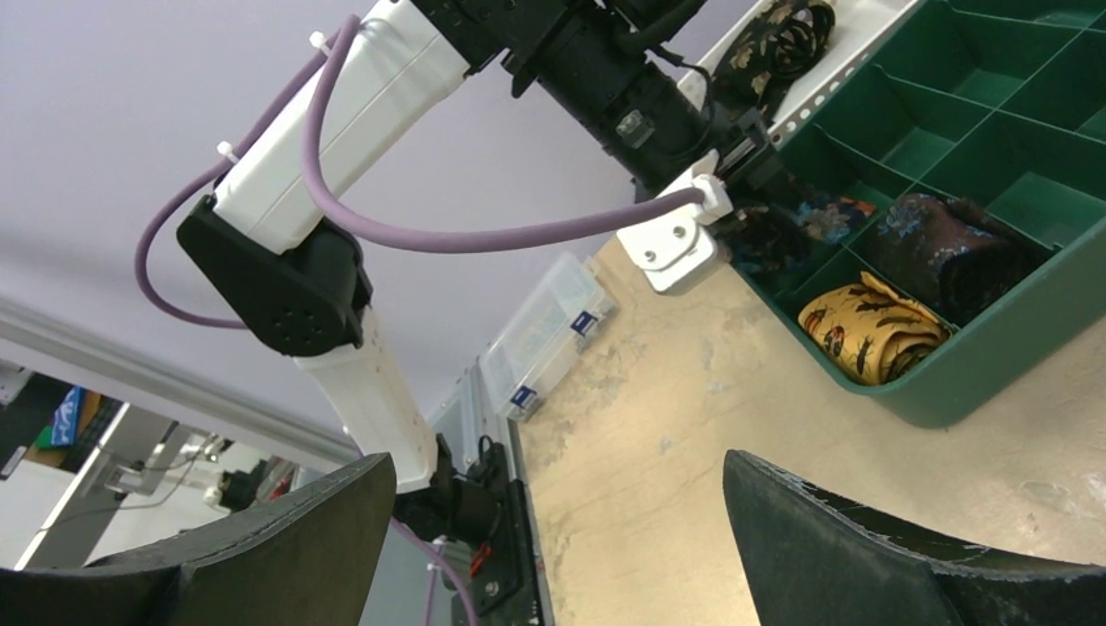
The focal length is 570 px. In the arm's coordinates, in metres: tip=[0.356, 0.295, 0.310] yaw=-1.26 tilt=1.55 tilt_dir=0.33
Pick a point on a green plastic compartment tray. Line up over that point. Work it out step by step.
Green plastic compartment tray: at (969, 118)
Where the gripper would land: below the picture
Offset right in the picture ≈ 0.173 m
Offset up in the picture ≈ 0.302 m
Picture right, in the arm's axes = (cos(yaw), sin(yaw)) = (cos(-1.26), sin(-1.26)) = (0.306, -0.952)
Picture up, in the arm's axes = (-sin(yaw), cos(yaw)) = (0.952, 0.306)
Move = offset right × picture right + offset up × picture up = 0.173 × (0.306, -0.952) + 0.302 × (0.952, 0.306) = (0.340, -0.072) m
Goal = tip + move = (0.356, 0.295) + (0.340, -0.072) = (0.696, 0.223) m
Length of the move = √(0.340² + (-0.072)²) = 0.348 m
Lined up already (within 0.02 m)? 0.348 ≥ 0.02, so no
